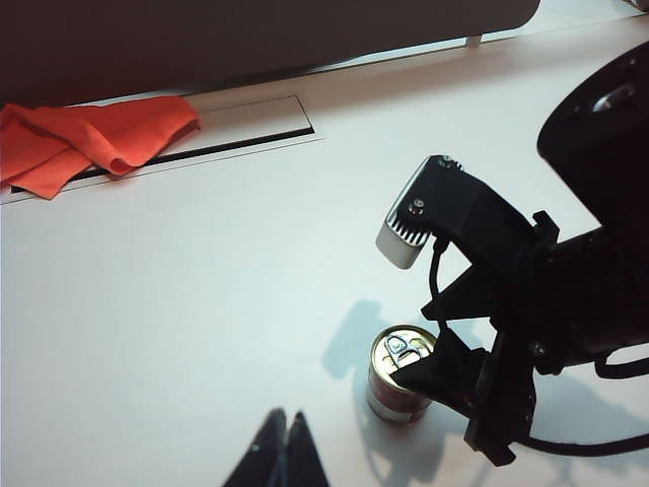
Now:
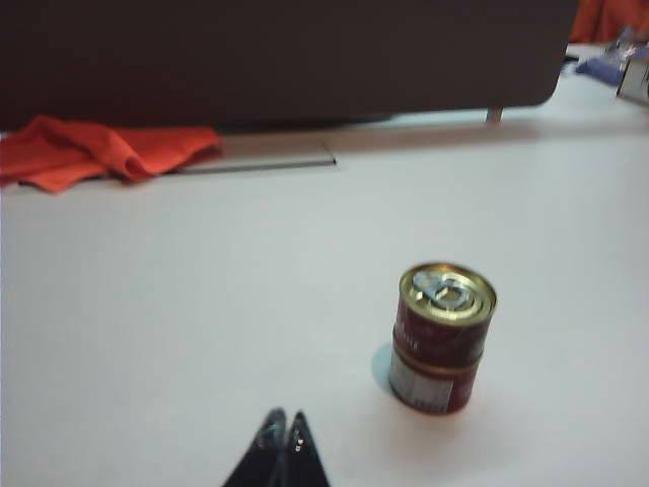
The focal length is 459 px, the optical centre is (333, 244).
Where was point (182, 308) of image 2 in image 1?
[195, 335]
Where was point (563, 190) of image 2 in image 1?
[530, 153]
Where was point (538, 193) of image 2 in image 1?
[506, 159]
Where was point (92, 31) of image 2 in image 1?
[45, 17]
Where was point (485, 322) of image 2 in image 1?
hidden
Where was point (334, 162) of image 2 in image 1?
[311, 130]
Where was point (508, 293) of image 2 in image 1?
hidden
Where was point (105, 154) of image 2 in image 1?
[88, 149]
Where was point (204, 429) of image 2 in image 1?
[231, 452]
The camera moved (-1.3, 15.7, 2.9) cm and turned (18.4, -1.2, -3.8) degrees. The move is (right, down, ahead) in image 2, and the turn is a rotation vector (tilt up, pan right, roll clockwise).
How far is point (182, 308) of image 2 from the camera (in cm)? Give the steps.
Match in image 1: (195, 335)
Lens distortion: small
Without the rotation = (195, 335) rotated by (-18.4, 1.2, 3.8) degrees = (177, 493)
Parallax in y = 493 - 308 = 185 px
Pixels from centre = 493 - 244 = 249 px
Depth = (focal length * move down - pixels from centre * move ahead) / parallax = (459 * 15.7 - 249 * 2.9) / 185 = (7206.3 - 722.1) / 185 = 6484.2 / 185 = 35.0 cm
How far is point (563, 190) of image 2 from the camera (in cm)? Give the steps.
Match in image 1: (530, 153)
Lens distortion: small
Without the rotation = (530, 153) rotated by (-18.4, 1.2, 3.8) degrees = (541, 315)
Parallax in y = 315 - 190 = 125 px
Pixels from centre = 315 - 244 = 71 px
Depth = (focal length * move down - pixels from centre * move ahead) / parallax = (459 * 15.7 - 71 * 2.9) / 125 = (7206.3 - 205.9) / 125 = 7000.4 / 125 = 56.0 cm
